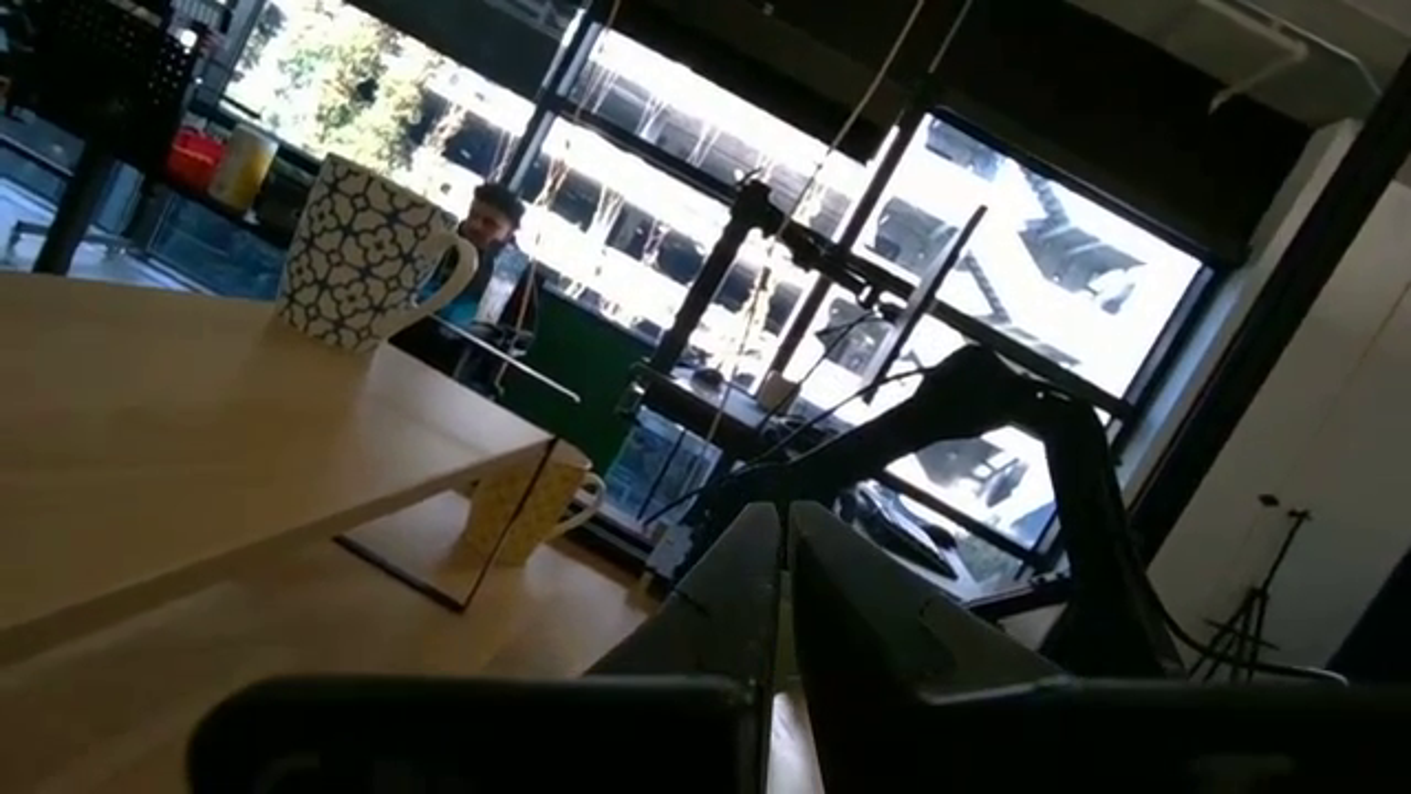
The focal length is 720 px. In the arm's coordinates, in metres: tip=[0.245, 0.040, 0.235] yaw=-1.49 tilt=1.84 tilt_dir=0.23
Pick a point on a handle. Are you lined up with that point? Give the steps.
Handle: at (468, 261)
Going straight down, the gripper lands: below the image
Error right in the image ≈ -0.190 m
Error up in the image ≈ 0.343 m
Image right, in the arm's axes = (cos(yaw), sin(yaw)) = (cos(-1.49), sin(-1.49)) = (0.081, -0.997)
Image up, in the arm's axes = (-sin(yaw), cos(yaw)) = (0.997, 0.081)
Move = error right · image right + error up · image up = -0.190 · (0.081, -0.997) + 0.343 · (0.997, 0.081) = (0.327, 0.217) m
Target = tip + move = (0.245, 0.040) + (0.327, 0.217) = (0.572, 0.257) m
Length of the move = √(0.327² + 0.217²) = 0.392 m
Lined up (within 0.02 m)? 0.392 ≥ 0.02, so no
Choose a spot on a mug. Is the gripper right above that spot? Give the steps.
Mug: at (375, 234)
Going straight down, the gripper lands: below the image
Error right in the image ≈ -0.239 m
Error up in the image ≈ 0.322 m
Image right, in the arm's axes = (cos(yaw), sin(yaw)) = (cos(-1.49), sin(-1.49)) = (0.081, -0.997)
Image up, in the arm's axes = (-sin(yaw), cos(yaw)) = (0.997, 0.081)
Move = error right · image right + error up · image up = -0.239 · (0.081, -0.997) + 0.322 · (0.997, 0.081) = (0.302, 0.264) m
Target = tip + move = (0.245, 0.040) + (0.302, 0.264) = (0.547, 0.304) m
Length of the move = √(0.302² + 0.264²) = 0.401 m
Lined up (within 0.02 m)? 0.401 ≥ 0.02, so no
